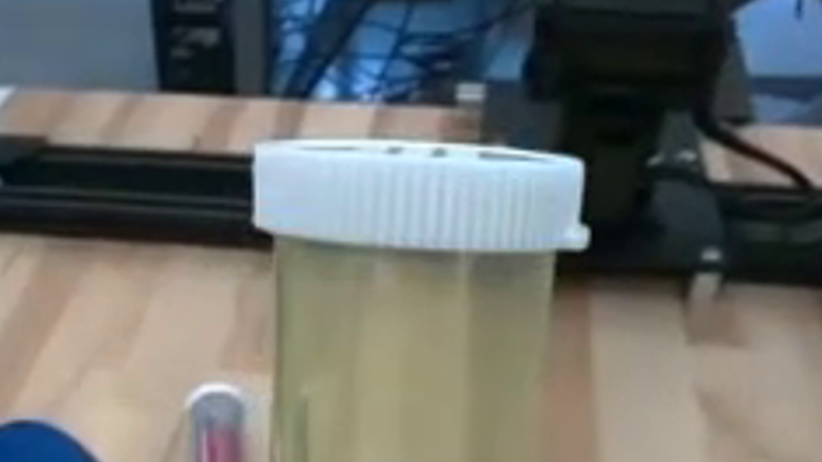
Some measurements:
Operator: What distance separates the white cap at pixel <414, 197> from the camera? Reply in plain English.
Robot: The distance between the lens and the white cap at pixel <414, 197> is 8.2 centimeters.
